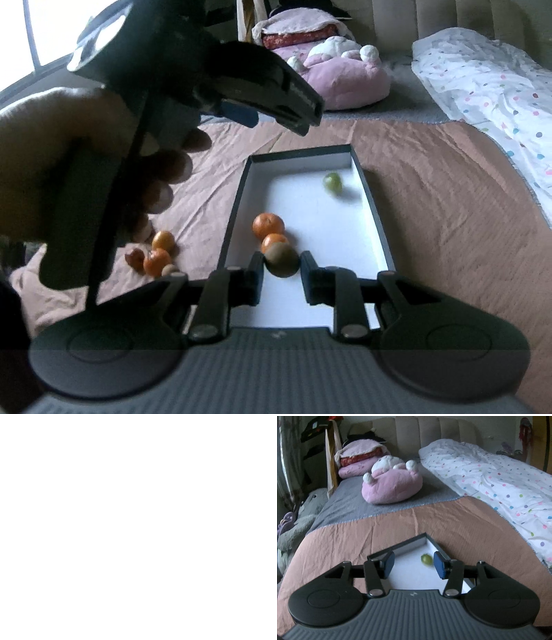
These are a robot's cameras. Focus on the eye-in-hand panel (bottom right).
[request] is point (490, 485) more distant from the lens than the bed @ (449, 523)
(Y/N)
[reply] Y
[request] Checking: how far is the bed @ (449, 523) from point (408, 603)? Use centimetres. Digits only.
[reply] 42
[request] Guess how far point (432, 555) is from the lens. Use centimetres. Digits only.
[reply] 35
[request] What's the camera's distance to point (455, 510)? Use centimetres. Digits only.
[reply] 50
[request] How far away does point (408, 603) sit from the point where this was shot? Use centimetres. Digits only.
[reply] 5
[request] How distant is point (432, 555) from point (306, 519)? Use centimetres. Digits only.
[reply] 101
